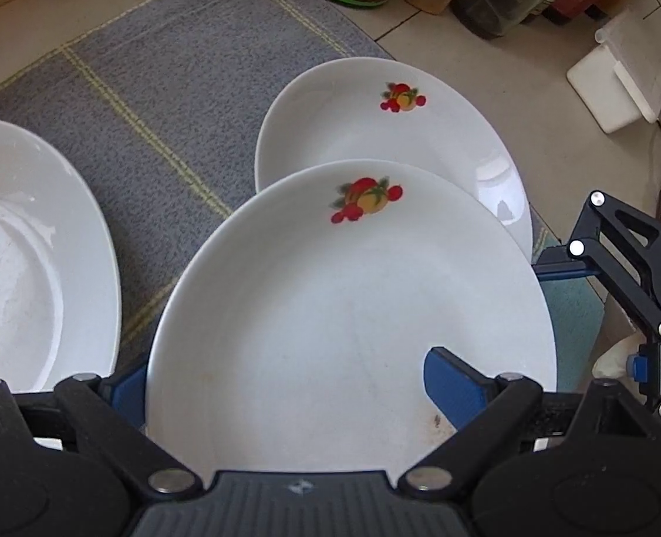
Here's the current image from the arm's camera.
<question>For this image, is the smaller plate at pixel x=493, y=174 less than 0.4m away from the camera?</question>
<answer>yes</answer>
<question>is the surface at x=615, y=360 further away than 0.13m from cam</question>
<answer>yes</answer>
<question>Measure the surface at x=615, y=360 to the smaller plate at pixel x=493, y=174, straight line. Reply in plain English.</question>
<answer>Measured in 3D, the distance from the surface at x=615, y=360 to the smaller plate at pixel x=493, y=174 is 0.144m.</answer>
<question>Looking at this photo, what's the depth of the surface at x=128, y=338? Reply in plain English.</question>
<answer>The surface at x=128, y=338 is at a depth of 0.190m.</answer>
